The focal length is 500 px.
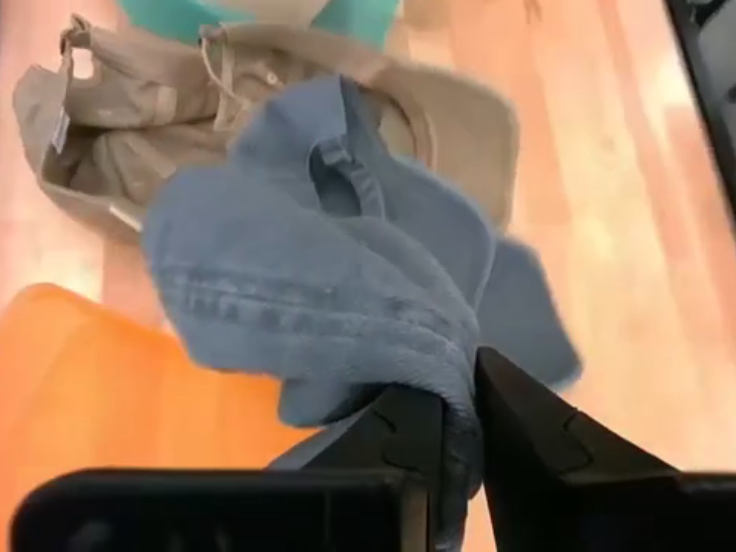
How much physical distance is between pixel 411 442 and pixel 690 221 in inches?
21.32

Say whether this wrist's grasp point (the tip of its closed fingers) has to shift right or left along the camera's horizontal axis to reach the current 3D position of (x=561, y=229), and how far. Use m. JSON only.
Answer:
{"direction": "right", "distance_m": 0.170}

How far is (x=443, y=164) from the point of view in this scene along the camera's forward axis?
0.476 meters

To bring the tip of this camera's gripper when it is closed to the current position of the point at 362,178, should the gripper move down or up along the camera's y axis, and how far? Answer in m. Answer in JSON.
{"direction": "up", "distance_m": 0.094}

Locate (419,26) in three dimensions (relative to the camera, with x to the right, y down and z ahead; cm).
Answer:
(5.6, -26.8, 53.0)

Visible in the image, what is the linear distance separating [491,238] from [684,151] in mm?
283

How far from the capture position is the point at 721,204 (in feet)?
1.624

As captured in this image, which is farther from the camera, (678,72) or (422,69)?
(678,72)

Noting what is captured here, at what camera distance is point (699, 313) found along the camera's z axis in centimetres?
45.5

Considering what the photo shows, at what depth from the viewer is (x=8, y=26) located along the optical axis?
48.9 cm

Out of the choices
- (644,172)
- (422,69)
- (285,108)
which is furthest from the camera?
(644,172)

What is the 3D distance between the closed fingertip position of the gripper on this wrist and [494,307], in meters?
0.320

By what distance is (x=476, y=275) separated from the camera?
1.319ft

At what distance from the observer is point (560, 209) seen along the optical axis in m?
0.478

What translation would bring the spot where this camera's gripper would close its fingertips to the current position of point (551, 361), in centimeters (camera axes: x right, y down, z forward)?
(12.7, 4.8, 27.8)

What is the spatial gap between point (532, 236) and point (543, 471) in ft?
1.425

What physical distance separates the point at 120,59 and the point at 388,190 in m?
0.250

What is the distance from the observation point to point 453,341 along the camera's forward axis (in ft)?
0.307

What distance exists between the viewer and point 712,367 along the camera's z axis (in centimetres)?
43.9

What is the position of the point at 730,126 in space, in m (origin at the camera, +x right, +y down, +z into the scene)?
(0.407, -0.168, 0.519)

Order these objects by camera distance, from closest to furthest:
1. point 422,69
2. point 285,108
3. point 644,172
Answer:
point 285,108 → point 422,69 → point 644,172

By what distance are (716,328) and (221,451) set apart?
463mm

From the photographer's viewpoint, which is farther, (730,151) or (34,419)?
(730,151)

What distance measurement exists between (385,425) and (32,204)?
476 millimetres

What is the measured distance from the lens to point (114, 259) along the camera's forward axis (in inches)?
17.04

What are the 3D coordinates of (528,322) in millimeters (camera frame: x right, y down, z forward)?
(136, 40, 410)

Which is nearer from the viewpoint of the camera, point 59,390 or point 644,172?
point 59,390
